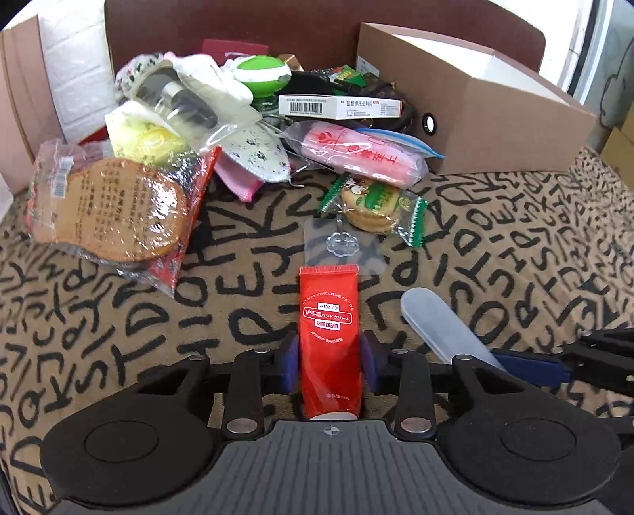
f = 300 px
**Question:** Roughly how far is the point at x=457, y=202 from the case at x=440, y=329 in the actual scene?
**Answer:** 5.8 inches

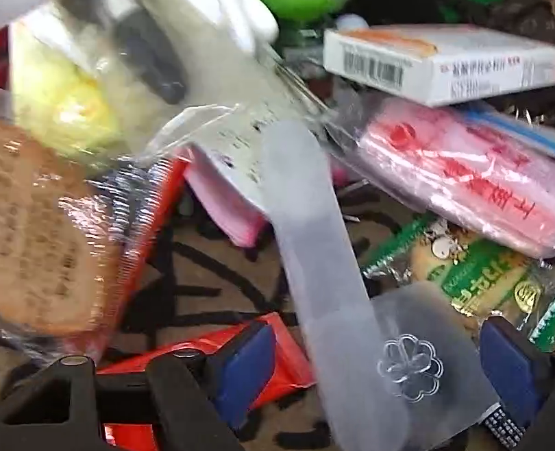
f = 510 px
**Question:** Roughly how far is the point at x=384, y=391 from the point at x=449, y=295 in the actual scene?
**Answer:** 1.8 inches

